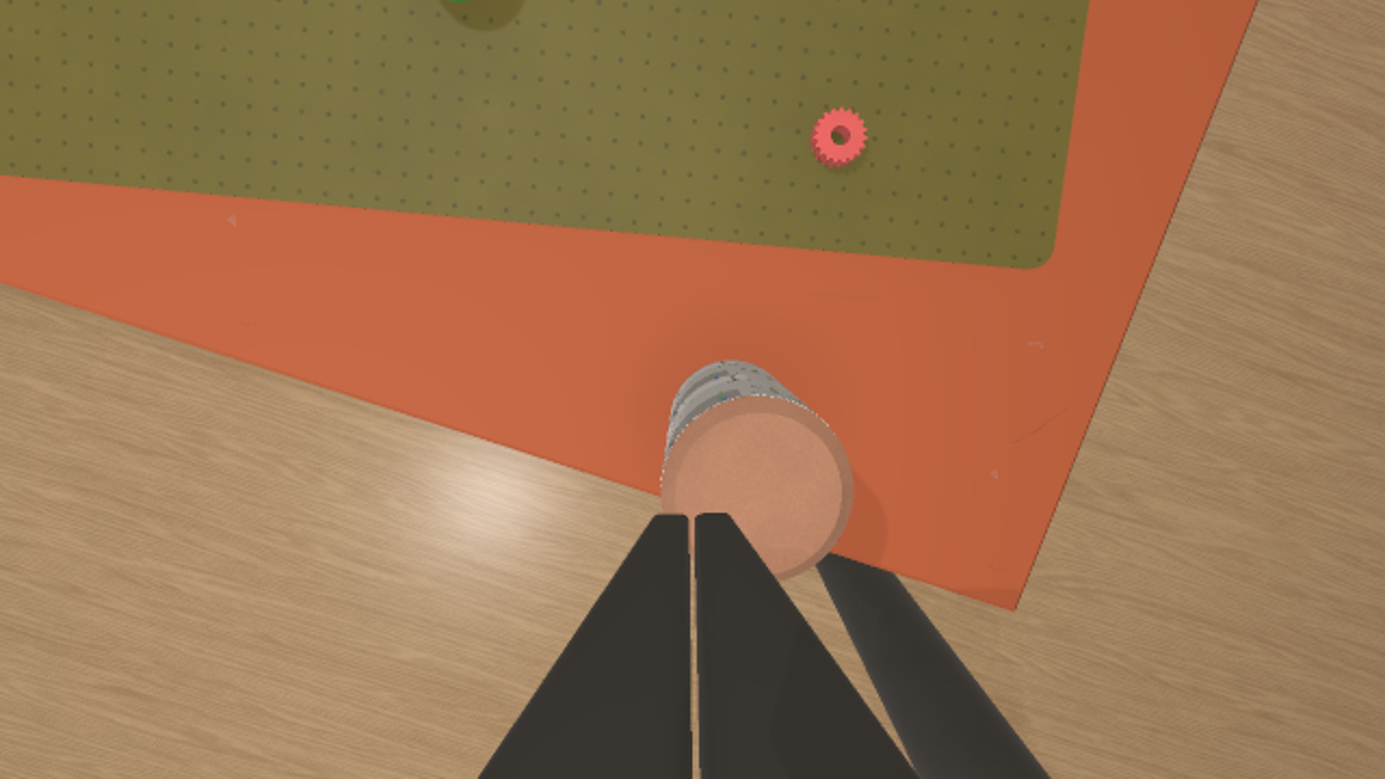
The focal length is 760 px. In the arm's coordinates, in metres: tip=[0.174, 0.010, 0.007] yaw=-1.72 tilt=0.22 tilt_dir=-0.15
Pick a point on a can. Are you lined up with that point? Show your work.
Can: pixel (756, 466)
Spot straight below the gripper: (690, 461)
Offset right in the image ≈ 0.017 m
Offset up in the image ≈ -0.001 m
Image right, in the arm's axes = (cos(yaw), sin(yaw)) = (cos(-1.72), sin(-1.72)) = (-0.149, -0.989)
Image up, in the arm's axes = (-sin(yaw), cos(yaw)) = (0.989, -0.149)
Move = offset right * image right + offset up * image up = 0.017 * (-0.149, -0.989) + (-0.001) * (0.989, -0.149) = (-0.004, -0.017) m
Goal = tip + move = (0.174, 0.010) + (-0.004, -0.017) = (0.170, -0.007) m
Length of the move = sqrt((-0.004)^2 + (-0.017)^2) = 0.017 m
Lined up (within 0.02 m)? 0.017 < 0.02, so yes
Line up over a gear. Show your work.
Gear: pixel (845, 128)
Spot straight below the gripper: (690, 461)
Offset right in the image ≈ 0.066 m
Offset up in the image ≈ 0.112 m
Image right, in the arm's axes = (cos(yaw), sin(yaw)) = (cos(-1.72), sin(-1.72)) = (-0.149, -0.989)
Image up, in the arm's axes = (-sin(yaw), cos(yaw)) = (0.989, -0.149)
Move = offset right * image right + offset up * image up = 0.066 * (-0.149, -0.989) + 0.112 * (0.989, -0.149) = (0.101, -0.082) m
Goal = tip + move = (0.174, 0.010) + (0.101, -0.082) = (0.275, -0.072) m
Length of the move = sqrt(0.101^2 + (-0.082)^2) = 0.130 m
Lined up already (within 0.02 m)? 0.130 >= 0.02, so no
